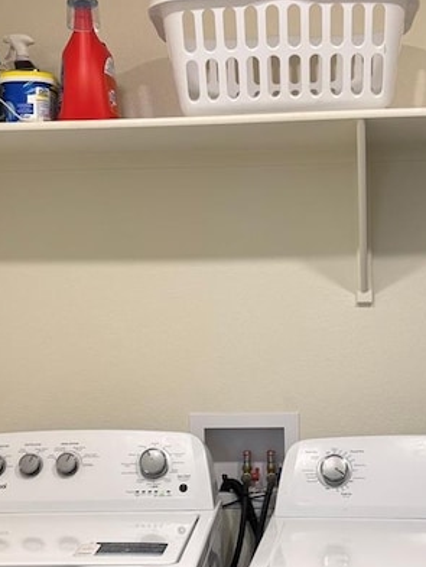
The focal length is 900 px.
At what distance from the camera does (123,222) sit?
2289 mm

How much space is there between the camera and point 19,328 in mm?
2320

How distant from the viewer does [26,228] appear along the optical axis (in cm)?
232

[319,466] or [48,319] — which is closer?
[319,466]

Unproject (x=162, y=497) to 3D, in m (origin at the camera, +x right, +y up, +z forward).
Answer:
(-0.11, -0.48, 1.97)

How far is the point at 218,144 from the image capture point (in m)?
2.14

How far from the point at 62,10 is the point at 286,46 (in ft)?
2.31

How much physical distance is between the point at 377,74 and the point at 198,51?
373 mm

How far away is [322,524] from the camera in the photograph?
6.15ft

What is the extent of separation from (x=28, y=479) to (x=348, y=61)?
1148 mm

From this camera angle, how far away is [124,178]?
229 centimetres

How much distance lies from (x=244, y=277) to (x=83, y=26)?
2.25 feet

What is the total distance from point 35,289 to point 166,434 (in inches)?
22.0

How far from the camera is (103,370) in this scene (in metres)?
2.29

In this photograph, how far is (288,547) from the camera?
1712 mm

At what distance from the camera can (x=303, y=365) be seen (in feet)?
7.29

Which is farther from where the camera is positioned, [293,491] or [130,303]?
[130,303]

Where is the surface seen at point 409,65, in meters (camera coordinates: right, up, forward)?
(0.48, 0.52, 2.21)

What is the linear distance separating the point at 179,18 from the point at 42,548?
1.10 metres

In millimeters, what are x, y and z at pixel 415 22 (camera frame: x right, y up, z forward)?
(489, 626, 2211)

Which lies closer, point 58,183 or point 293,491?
point 293,491
